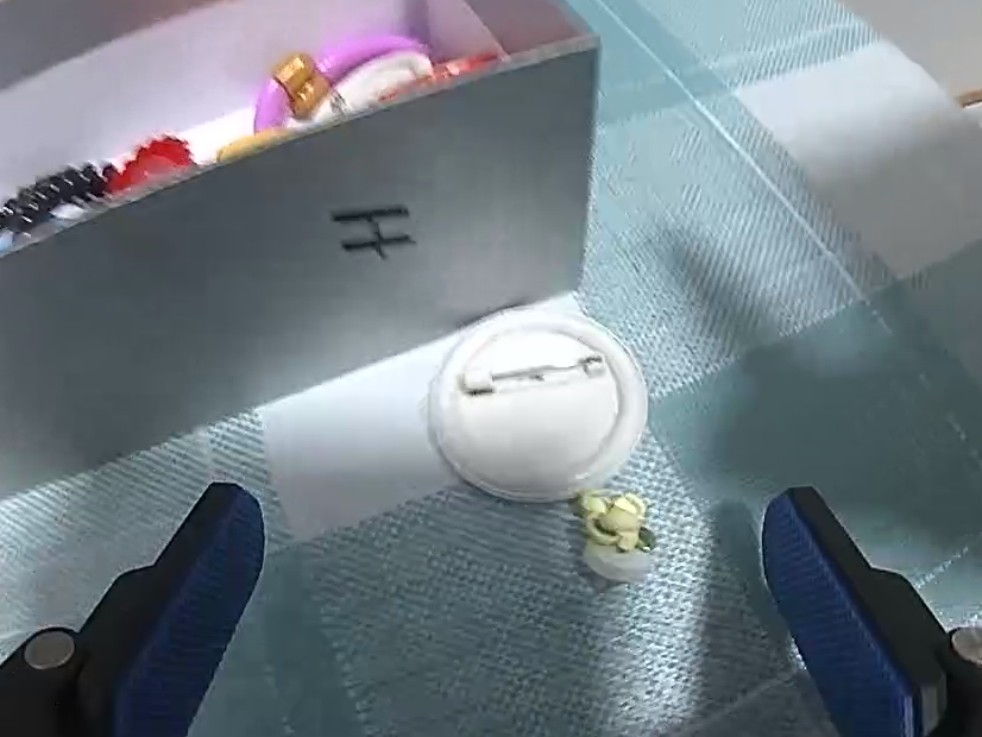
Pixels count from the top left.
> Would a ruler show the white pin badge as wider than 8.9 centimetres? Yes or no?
no
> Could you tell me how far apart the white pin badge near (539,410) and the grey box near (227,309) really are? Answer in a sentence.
Measured in 3D, the distance from the white pin badge to the grey box is 6.1 centimetres.
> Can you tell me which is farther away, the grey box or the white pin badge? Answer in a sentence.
Seen from the camera, of the grey box and the white pin badge the further one is the white pin badge.
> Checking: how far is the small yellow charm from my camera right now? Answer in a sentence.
The picture puts the small yellow charm at a depth of 11.9 centimetres.
